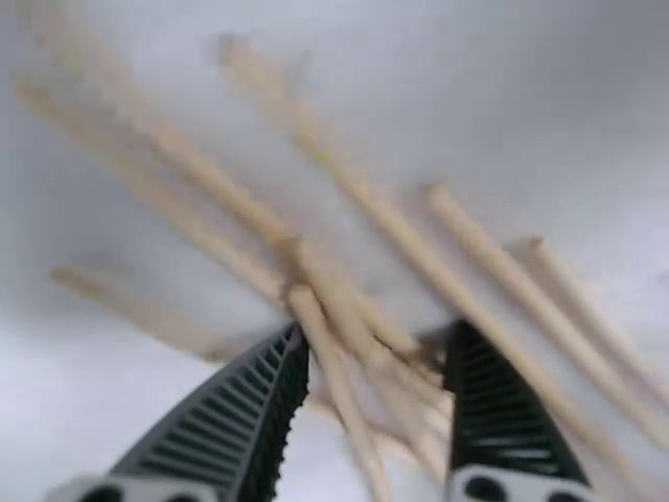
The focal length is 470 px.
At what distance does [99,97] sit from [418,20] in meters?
0.066

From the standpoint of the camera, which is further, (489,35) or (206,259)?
(206,259)

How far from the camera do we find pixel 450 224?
110mm

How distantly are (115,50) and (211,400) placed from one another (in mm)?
72

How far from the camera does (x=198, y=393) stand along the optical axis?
0.323 feet

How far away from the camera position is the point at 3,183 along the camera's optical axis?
105 millimetres

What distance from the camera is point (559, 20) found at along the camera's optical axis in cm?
8.9

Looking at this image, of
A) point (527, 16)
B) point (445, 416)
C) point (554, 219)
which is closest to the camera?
point (527, 16)

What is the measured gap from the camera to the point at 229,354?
0.130 m

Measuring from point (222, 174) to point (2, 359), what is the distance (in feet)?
0.273

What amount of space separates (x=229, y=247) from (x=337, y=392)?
52 millimetres

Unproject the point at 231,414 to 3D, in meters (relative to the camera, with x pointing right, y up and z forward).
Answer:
(-0.021, -0.033, 0.095)

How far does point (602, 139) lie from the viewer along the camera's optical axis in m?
0.100

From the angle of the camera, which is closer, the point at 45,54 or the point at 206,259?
the point at 45,54

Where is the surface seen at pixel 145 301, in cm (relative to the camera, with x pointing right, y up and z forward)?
(-4.9, -1.3, 12.2)

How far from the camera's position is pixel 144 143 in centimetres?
10.2

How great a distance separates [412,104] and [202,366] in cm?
8.9

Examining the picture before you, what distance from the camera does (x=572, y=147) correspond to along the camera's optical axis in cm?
10.1

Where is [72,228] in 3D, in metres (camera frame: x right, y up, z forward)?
(-0.062, 0.005, 0.111)

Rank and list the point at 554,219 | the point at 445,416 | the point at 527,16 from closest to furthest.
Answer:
the point at 527,16 → the point at 554,219 → the point at 445,416

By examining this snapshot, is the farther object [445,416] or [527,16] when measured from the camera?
[445,416]

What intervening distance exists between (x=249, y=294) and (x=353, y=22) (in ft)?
0.221

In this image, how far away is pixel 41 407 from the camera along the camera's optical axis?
138mm
